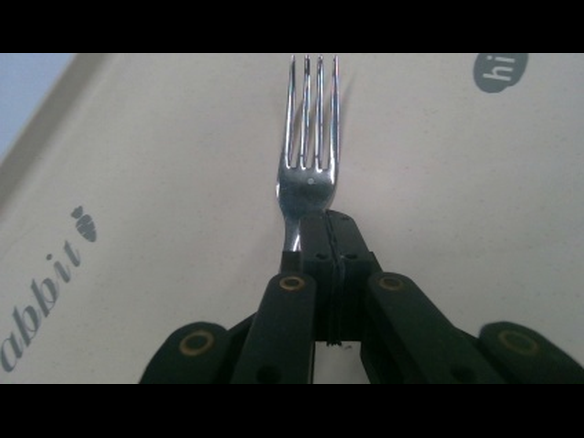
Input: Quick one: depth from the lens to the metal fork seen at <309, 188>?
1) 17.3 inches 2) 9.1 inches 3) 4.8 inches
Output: 3
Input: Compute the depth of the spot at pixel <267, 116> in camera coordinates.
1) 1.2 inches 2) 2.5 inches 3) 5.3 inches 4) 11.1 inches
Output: 3
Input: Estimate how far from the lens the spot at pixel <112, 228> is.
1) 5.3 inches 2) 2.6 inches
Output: 1
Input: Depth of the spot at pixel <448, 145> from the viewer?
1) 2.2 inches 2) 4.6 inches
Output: 2
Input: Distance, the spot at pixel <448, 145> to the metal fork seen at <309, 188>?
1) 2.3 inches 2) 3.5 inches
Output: 1
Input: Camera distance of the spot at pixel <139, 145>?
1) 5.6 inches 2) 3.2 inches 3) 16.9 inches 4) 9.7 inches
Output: 1
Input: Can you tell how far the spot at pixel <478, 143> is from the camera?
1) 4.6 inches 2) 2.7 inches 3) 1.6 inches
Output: 1
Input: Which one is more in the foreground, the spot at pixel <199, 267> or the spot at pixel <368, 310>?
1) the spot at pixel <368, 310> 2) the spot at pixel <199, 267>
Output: 1
